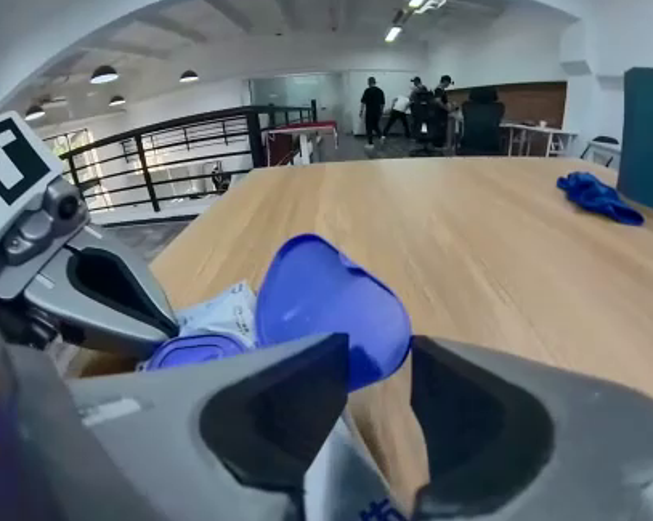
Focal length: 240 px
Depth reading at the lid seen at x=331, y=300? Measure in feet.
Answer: 0.4 feet.
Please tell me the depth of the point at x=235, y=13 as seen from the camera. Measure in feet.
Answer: 10.2 feet.
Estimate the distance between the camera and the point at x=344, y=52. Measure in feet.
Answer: 13.4 feet.
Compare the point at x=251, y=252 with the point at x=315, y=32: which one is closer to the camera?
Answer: The point at x=251, y=252.
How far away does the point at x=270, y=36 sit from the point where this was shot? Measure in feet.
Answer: 13.0 feet.
